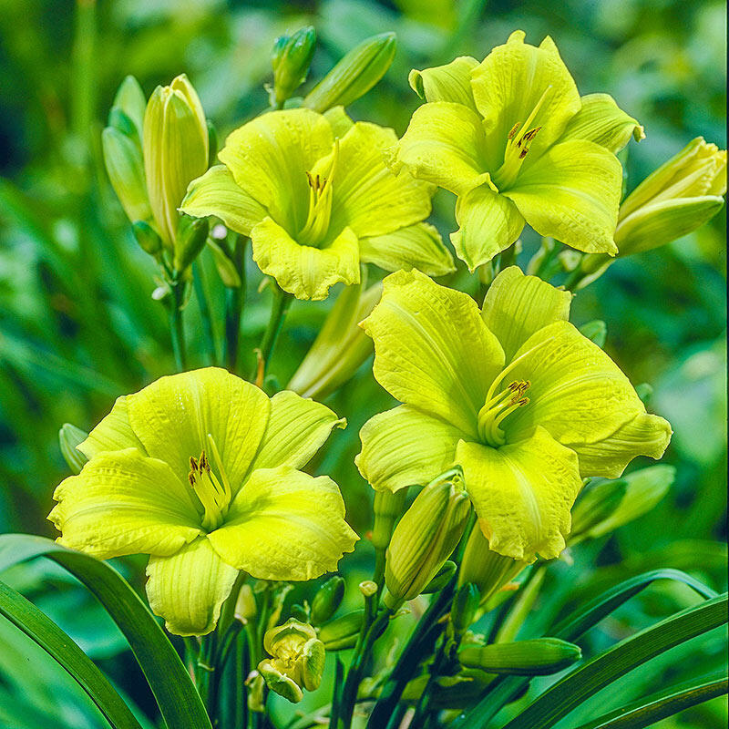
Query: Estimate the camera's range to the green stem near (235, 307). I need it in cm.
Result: Roughly 38.3 centimeters.
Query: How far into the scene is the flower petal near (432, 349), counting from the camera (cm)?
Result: It's 32.0 centimeters away.
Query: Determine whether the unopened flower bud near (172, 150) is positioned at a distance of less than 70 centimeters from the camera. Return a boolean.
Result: True
